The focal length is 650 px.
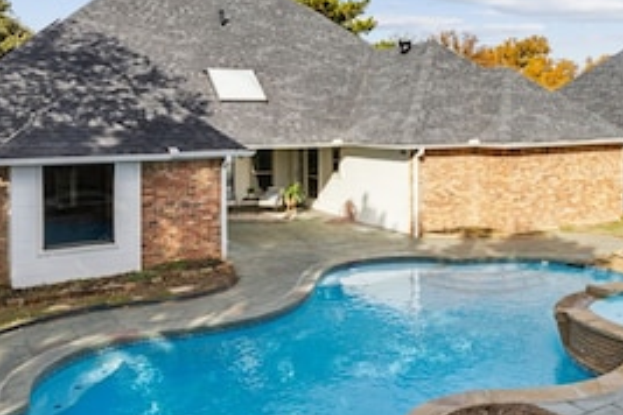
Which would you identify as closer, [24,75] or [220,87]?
[24,75]

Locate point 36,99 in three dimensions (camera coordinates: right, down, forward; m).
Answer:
(-5.94, -2.47, 14.98)

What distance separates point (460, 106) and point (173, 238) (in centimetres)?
906

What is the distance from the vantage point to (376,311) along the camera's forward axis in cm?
1322

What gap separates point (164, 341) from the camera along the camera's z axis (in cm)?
1135

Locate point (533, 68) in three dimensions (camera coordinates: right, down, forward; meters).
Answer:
(18.11, -11.32, 50.55)

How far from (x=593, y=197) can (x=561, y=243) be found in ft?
11.6

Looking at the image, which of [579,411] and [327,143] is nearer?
[579,411]

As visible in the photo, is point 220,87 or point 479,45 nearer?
point 220,87

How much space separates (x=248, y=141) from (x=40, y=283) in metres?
7.17

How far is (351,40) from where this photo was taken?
23.8 m

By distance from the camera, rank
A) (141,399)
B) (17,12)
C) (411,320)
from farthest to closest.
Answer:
(17,12) > (411,320) > (141,399)

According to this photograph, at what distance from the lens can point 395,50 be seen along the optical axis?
22.1 meters

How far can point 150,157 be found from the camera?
45.9ft

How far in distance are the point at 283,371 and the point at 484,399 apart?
3.88 meters

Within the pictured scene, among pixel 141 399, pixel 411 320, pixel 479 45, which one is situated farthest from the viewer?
pixel 479 45

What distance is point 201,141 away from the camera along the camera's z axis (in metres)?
14.8

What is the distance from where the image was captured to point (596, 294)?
11631 millimetres

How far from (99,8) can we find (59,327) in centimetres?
1290

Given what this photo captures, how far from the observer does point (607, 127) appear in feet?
63.4

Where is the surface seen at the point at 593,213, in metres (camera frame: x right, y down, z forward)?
(8.59, 0.16, 19.14)

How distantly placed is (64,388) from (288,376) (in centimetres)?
309

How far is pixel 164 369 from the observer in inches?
420
